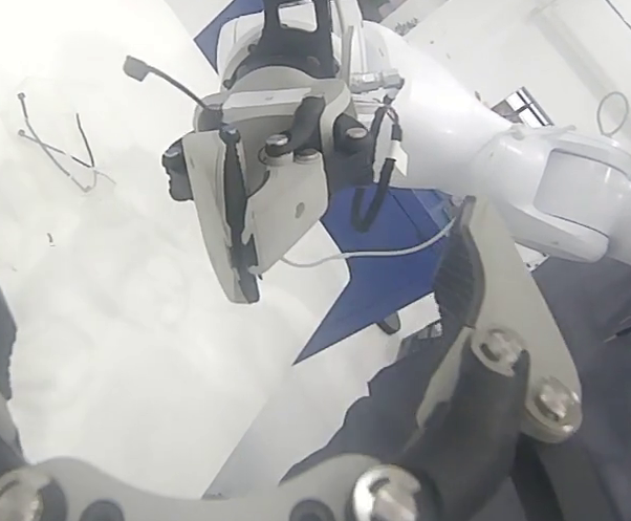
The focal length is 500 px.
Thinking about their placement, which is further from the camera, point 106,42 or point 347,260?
point 347,260

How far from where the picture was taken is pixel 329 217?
34.55 inches

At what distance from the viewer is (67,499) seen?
2.46 inches

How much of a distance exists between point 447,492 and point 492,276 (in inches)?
1.85

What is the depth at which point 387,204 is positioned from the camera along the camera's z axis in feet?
2.838

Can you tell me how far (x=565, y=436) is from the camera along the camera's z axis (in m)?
0.087

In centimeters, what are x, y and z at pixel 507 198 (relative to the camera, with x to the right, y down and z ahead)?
(15.7, -5.2, 44.3)

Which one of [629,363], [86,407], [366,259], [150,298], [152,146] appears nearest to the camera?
[86,407]

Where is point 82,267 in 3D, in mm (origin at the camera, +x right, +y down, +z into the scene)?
(-175, 8, 363)

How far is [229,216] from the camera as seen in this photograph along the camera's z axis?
0.513ft

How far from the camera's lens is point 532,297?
105 millimetres

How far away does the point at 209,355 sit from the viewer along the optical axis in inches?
17.34

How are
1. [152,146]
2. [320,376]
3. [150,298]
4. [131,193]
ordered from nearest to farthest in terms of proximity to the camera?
[150,298] → [131,193] → [152,146] → [320,376]

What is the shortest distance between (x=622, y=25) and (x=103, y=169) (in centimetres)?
733.2

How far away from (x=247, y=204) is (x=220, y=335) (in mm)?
324

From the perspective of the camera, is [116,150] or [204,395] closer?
[204,395]

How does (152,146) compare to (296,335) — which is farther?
(296,335)

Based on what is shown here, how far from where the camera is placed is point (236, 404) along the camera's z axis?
17.36 inches

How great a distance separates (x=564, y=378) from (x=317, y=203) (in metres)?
0.101

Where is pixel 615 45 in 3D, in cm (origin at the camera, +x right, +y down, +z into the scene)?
(355.3, -252.9, 617.8)

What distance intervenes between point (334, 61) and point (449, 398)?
0.218m

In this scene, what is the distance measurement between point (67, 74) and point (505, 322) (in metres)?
0.501

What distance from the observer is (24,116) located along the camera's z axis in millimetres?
378
